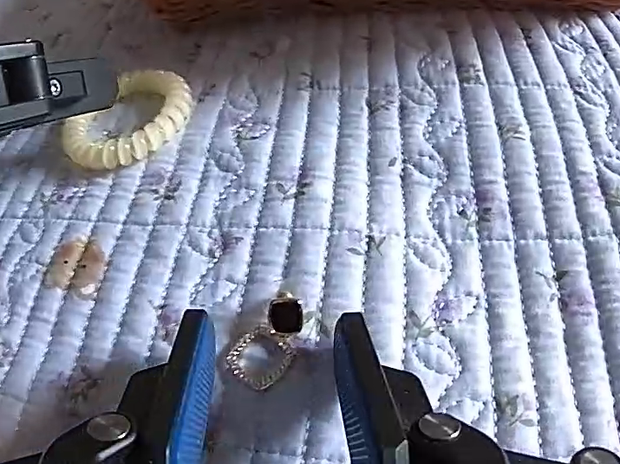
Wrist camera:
| the earring distance to camera | 13cm. |
